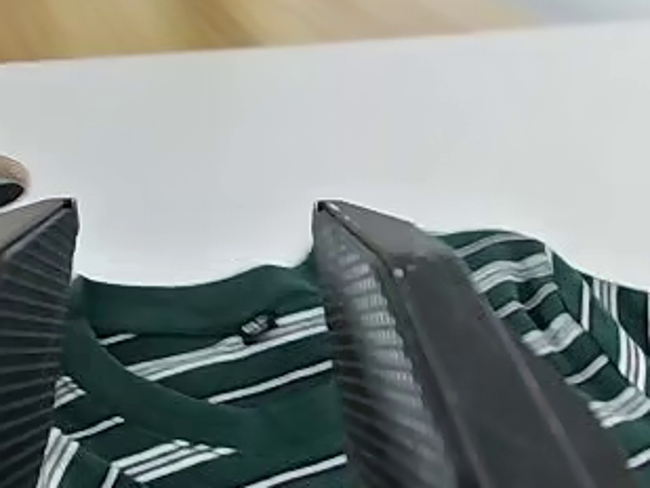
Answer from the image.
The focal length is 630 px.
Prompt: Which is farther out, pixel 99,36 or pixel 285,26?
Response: pixel 285,26

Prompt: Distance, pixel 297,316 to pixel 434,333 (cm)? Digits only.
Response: 21

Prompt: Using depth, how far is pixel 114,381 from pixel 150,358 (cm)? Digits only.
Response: 2

